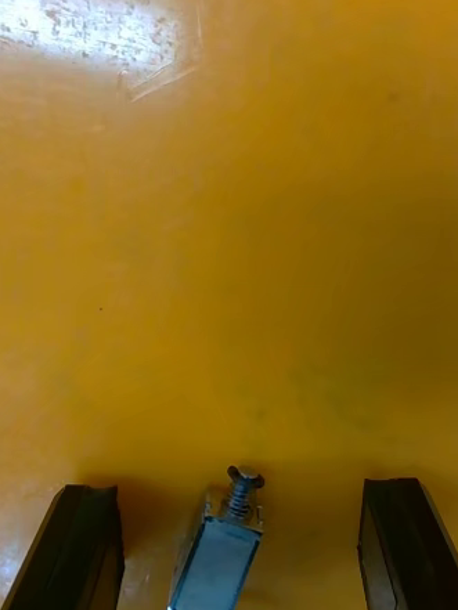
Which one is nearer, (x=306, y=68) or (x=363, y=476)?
(x=306, y=68)

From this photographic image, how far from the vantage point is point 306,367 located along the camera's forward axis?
0.327ft

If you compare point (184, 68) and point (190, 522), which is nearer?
point (184, 68)

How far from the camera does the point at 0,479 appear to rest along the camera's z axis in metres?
0.11

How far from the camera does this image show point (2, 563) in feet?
0.37

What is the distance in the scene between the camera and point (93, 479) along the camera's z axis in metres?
0.11

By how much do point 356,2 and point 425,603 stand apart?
90 millimetres

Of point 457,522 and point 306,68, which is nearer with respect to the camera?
point 306,68

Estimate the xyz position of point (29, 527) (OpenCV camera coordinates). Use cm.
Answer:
(-3.8, 4.2, 11.0)

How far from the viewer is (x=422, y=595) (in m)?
0.08

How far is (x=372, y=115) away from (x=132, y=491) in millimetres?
81

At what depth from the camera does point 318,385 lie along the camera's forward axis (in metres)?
0.10

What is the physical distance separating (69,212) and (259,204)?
3.2cm

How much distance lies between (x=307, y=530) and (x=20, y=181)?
0.08 m

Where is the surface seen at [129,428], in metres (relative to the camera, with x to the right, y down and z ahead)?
(-0.018, 0.022, 0.104)

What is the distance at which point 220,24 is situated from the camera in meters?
0.08

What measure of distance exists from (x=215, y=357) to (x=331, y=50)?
0.185ft

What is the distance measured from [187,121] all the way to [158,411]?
5.2cm

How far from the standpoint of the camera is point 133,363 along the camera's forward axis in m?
0.10

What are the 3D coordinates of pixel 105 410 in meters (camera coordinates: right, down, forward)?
(-0.022, 0.019, 0.103)

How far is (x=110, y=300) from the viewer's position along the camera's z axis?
0.10 metres
